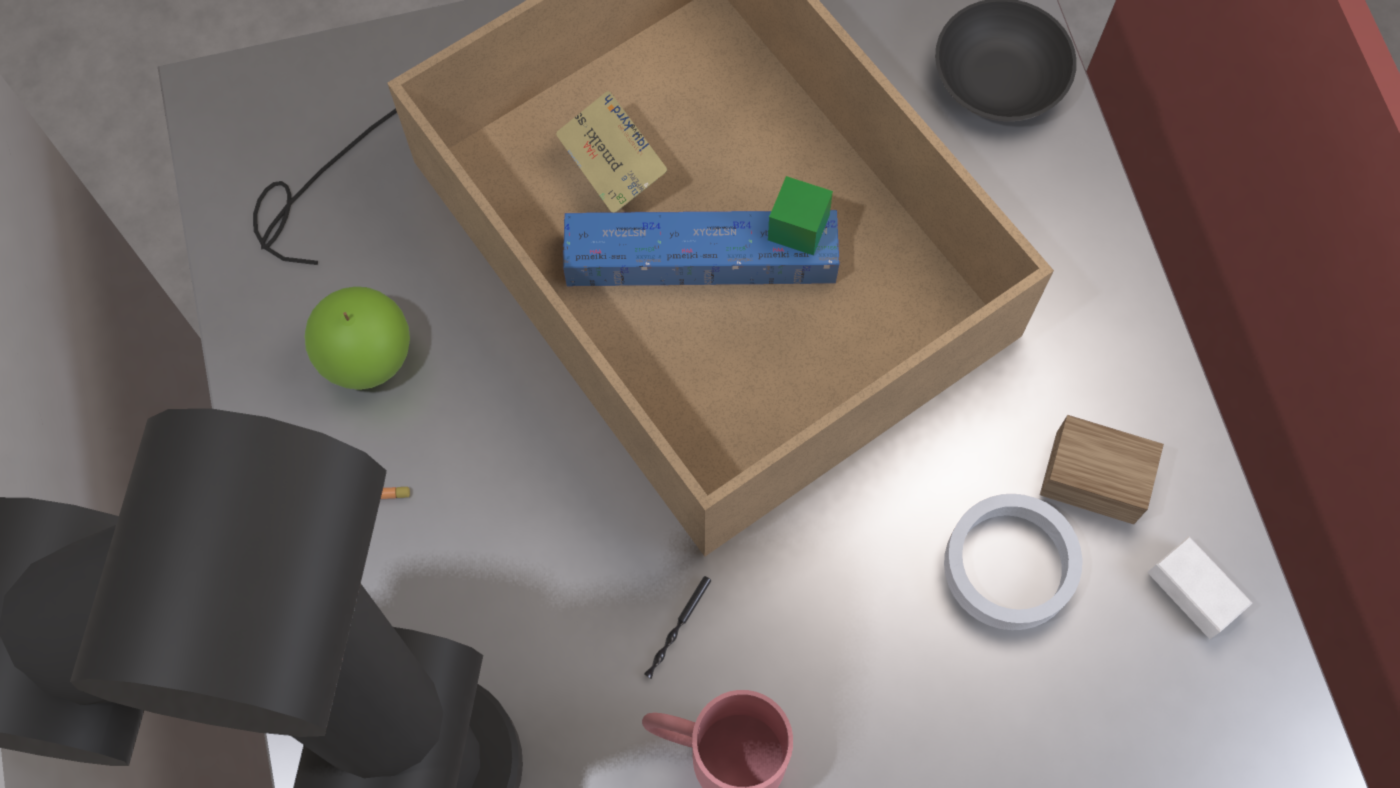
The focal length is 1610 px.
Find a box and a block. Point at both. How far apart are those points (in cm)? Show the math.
Box: pixel (689, 250), depth ~ 122.0 cm
Block: pixel (1101, 469), depth ~ 115.8 cm
Offset in the image plane ~ 33.9 cm
Depth offset = 122.0 - 115.8 = 6.2 cm
Distance = sqrt(offset in the image plane**2 + depth offset**2) = sqrt(33.9**2 + 6.2**2) = 34.5 cm
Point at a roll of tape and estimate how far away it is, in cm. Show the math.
Location: (1042, 520)
Edge pixels: (956, 524), (1069, 599)
Apparent span = sqrt((1069 - 956)**2 + (599 - 524)**2) = 136 px
Physical span ~ 9.5 cm
Distance from the camera = focal length * physical span / apparent span = 1610 * 9.5 / 136 = 112.5 cm
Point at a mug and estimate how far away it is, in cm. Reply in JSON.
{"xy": [732, 740], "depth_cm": 112.6}
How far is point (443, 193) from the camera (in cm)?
125.2
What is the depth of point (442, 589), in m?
1.168
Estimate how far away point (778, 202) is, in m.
1.193
